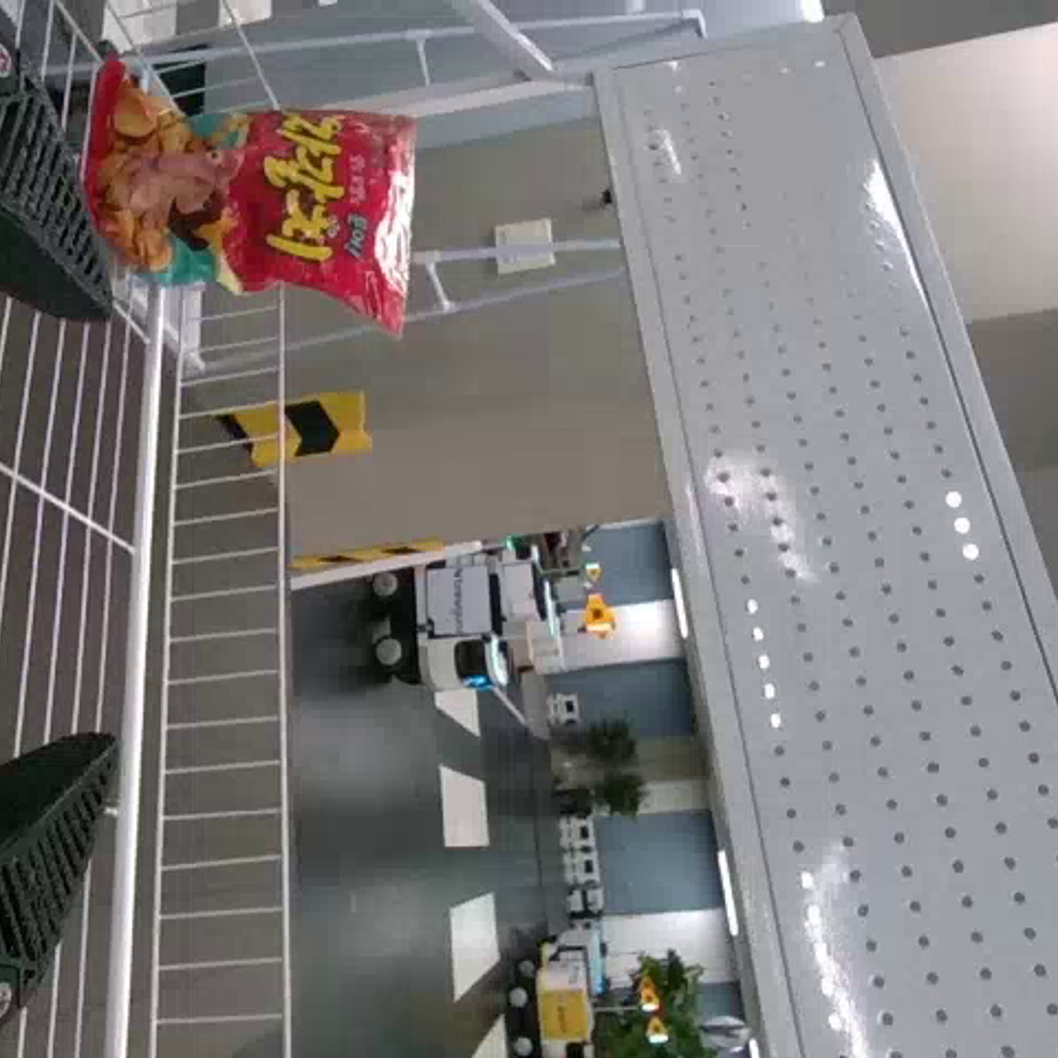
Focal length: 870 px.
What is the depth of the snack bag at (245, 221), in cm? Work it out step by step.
Actual size ~ 12.0 cm
Opposite edges: (232, 290), (267, 113)
Size in pixels = sqrt((267 - 232)**2 + (290 - 113)**2) = 180 px
Distance from the camera = focal length * actual size / size in pixels = 870 * 12.0 / 180 = 58.0 cm
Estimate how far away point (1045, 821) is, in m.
0.433
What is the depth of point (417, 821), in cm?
544.1
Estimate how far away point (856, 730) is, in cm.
46.0
